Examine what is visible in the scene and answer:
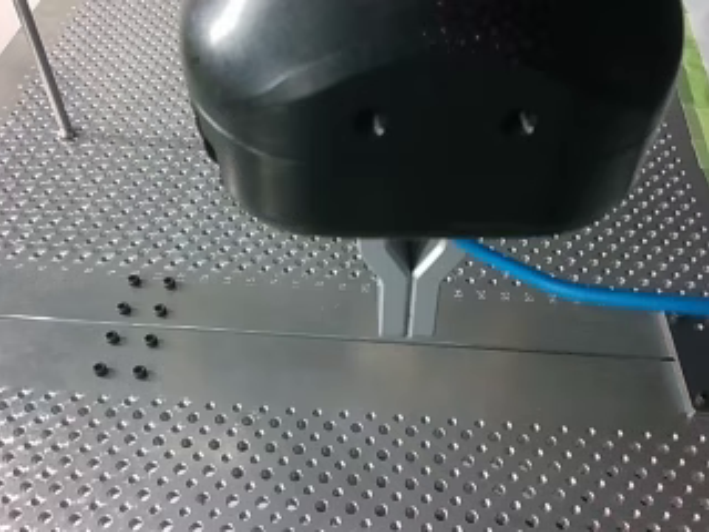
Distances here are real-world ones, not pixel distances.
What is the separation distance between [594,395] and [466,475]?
0.406ft

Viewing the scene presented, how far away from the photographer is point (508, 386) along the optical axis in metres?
0.51

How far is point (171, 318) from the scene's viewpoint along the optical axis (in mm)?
552

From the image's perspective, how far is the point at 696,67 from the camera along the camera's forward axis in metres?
0.82

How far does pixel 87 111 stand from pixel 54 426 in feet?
1.27

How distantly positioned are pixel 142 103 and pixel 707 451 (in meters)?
0.64

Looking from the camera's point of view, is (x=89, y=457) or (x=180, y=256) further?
(x=180, y=256)

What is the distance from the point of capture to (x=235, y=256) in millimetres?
600

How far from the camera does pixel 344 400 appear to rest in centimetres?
50.3

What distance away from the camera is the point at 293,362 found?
1.721 feet

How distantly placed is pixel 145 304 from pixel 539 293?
13.12 inches

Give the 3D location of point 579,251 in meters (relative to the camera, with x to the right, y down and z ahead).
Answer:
(0.203, -0.013, 0.610)

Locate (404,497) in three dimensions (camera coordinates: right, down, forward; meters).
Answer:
(0.034, 0.157, 0.452)

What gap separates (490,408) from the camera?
0.50 metres

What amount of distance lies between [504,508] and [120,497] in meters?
0.26

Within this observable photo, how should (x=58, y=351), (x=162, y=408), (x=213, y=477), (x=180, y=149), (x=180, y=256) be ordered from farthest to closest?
(x=180, y=149) > (x=180, y=256) > (x=58, y=351) > (x=162, y=408) > (x=213, y=477)

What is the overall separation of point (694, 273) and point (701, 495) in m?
0.21

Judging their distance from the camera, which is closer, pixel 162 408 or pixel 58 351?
pixel 162 408

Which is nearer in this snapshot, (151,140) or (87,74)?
(151,140)

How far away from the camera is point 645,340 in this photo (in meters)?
0.54

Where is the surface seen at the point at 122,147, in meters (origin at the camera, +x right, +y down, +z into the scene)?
(-0.238, -0.121, 0.698)

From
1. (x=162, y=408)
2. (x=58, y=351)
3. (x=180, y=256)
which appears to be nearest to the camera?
(x=162, y=408)

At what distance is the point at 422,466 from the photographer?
46.8 cm
